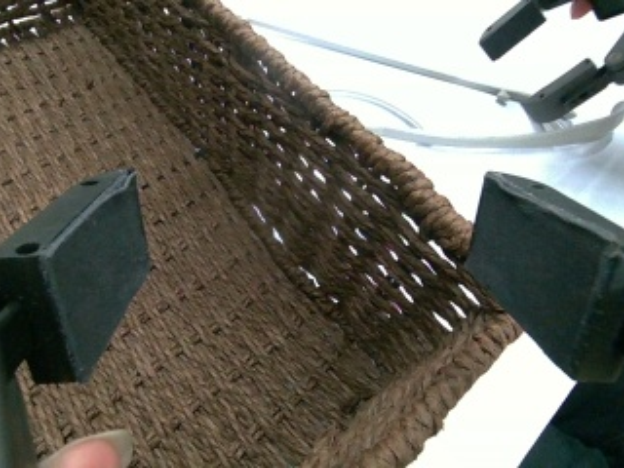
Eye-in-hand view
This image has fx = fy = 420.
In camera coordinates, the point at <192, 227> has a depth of 0.249 meters.
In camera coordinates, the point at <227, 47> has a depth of 0.185 meters.
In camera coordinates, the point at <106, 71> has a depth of 0.302 meters.
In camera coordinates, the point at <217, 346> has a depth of 0.215 meters.
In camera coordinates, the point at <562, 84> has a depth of 0.253 meters.
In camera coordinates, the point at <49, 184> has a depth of 0.248 meters.
